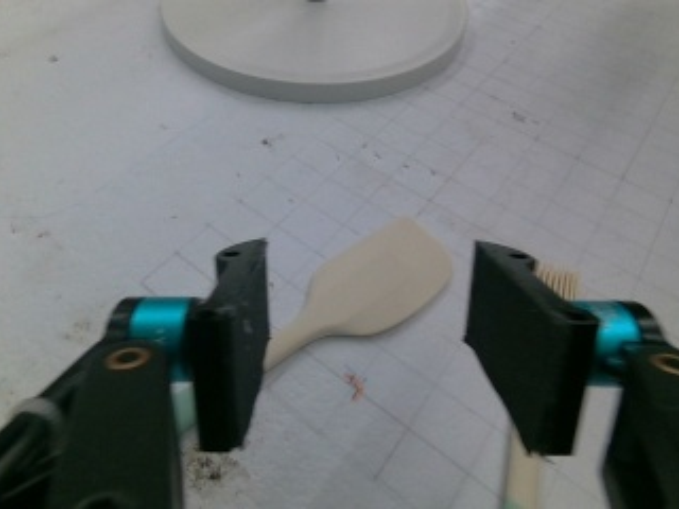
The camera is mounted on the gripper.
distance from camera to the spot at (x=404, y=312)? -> 187 mm
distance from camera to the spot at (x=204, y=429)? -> 78 mm
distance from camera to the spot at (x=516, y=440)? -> 157 mm
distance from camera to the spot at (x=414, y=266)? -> 201 mm
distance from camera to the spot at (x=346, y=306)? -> 187 mm
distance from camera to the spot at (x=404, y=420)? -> 163 mm
